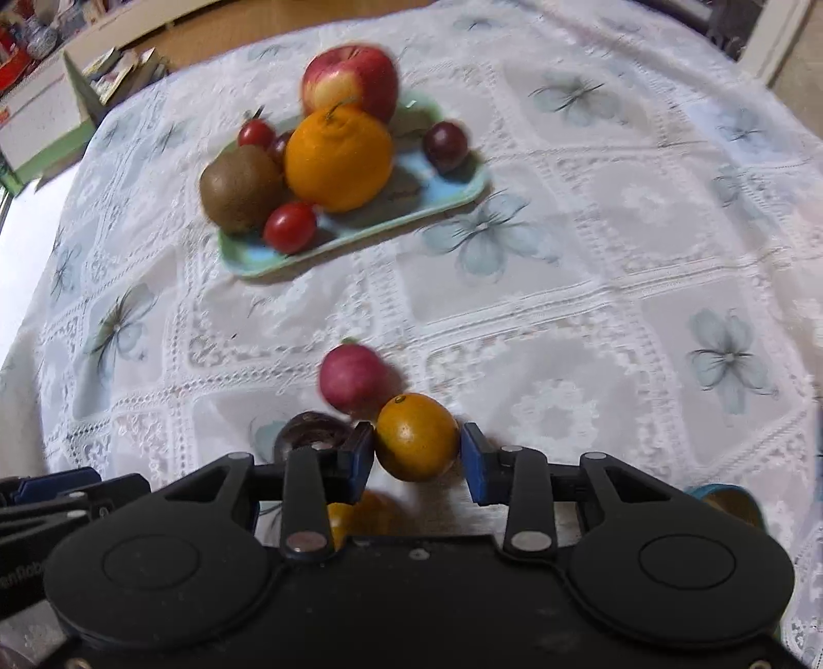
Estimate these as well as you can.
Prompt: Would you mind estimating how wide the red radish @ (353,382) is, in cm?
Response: 3 centimetres

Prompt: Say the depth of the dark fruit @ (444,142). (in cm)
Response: 23 centimetres

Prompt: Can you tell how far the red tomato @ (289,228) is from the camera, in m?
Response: 0.21 metres

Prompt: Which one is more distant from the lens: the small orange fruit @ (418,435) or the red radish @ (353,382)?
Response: the red radish

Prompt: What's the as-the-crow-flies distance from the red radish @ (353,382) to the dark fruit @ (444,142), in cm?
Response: 17 centimetres

